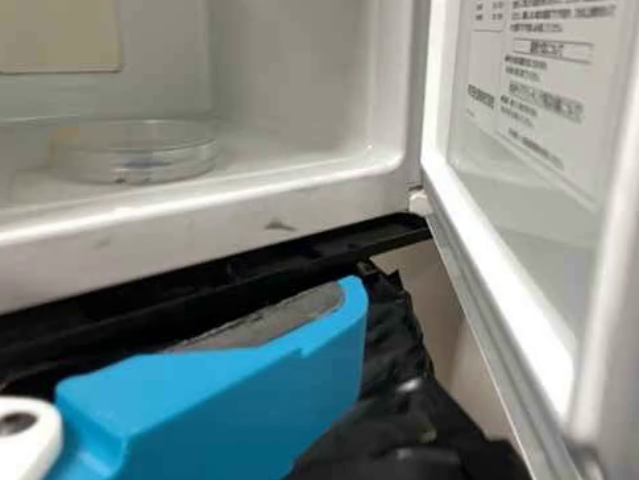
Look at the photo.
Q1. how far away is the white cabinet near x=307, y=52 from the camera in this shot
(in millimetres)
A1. 439

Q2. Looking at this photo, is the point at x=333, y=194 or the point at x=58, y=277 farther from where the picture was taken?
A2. point at x=333, y=194

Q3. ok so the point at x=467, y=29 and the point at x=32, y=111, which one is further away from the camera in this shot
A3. point at x=32, y=111

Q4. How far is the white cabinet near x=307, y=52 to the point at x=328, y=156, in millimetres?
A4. 87

